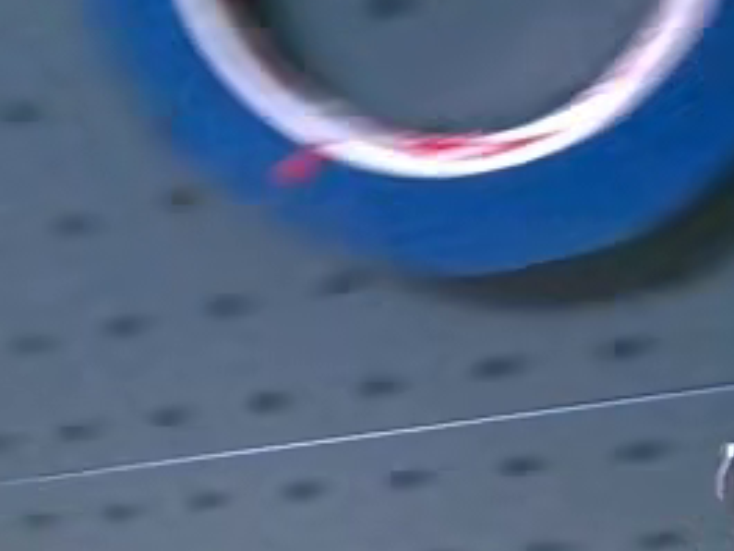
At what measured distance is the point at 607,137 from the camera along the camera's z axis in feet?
0.614

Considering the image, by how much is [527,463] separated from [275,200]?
0.081 m

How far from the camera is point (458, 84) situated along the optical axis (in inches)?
7.53

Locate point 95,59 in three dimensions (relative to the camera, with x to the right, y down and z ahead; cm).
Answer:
(-4.9, -3.9, 20.0)

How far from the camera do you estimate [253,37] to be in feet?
0.633

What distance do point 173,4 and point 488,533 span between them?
134mm

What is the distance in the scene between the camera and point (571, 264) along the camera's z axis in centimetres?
20.8

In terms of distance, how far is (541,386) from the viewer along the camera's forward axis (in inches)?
8.84

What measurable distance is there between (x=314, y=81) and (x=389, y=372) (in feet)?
0.212

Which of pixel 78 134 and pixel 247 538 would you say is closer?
pixel 78 134

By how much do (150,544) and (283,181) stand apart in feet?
0.372

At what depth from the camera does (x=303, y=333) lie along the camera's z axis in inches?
8.93

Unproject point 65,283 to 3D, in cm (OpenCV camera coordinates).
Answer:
(-6.4, 0.2, 22.8)

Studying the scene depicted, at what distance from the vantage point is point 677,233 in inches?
7.94

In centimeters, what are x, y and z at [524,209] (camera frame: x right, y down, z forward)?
(2.7, -1.1, 19.5)

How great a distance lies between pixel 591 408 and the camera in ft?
0.740

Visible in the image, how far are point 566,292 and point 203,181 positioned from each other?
0.071m

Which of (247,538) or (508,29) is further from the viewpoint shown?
(247,538)

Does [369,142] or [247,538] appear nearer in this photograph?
[369,142]

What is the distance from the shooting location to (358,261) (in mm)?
215

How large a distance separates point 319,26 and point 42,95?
0.055 meters
